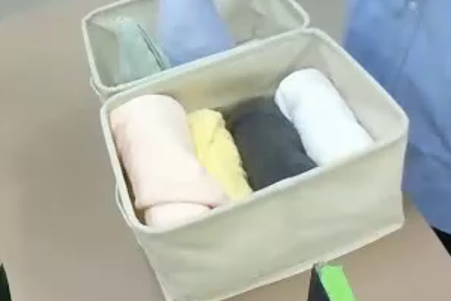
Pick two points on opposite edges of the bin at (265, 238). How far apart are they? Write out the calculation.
Physical size: about 26.4 cm
Edge pixels: (225, 53), (300, 272)
Apparent size = sqrt((300 - 225)^2 + (272 - 53)^2) = 231 px
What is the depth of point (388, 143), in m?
0.470
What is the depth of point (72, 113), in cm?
86.3
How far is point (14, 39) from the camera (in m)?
1.101
